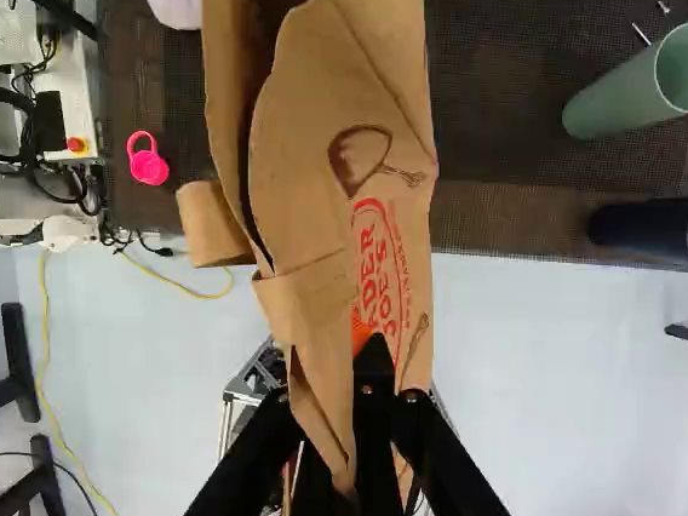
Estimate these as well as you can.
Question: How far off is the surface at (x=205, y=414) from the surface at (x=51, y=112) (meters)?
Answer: Roughly 1.226 m.

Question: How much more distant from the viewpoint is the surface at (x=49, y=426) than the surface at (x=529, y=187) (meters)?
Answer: Roughly 0.845 m.

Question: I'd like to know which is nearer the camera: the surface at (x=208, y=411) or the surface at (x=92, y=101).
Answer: The surface at (x=92, y=101).

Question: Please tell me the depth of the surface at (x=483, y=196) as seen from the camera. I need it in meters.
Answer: Roughly 0.476 m.

